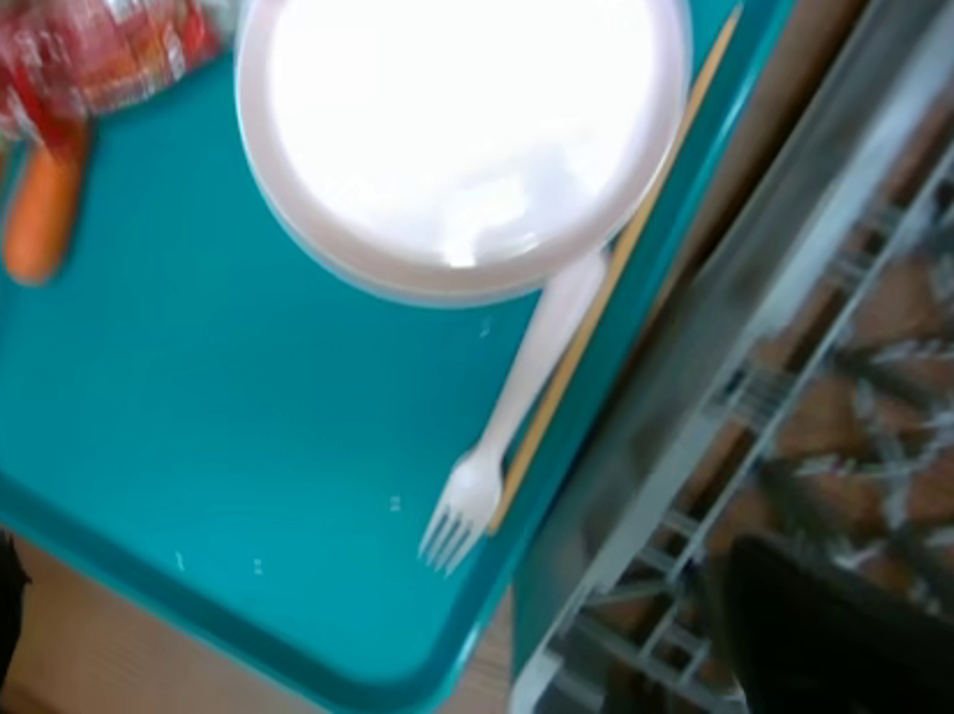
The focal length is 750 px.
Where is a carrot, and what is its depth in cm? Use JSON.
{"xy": [45, 202], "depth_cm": 35.5}
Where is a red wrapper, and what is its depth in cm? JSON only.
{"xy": [65, 56], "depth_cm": 32.4}
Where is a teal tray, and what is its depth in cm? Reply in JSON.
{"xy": [215, 414], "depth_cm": 36.8}
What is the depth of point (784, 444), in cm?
29.7
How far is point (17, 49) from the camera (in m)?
0.323
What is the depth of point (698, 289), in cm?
29.2
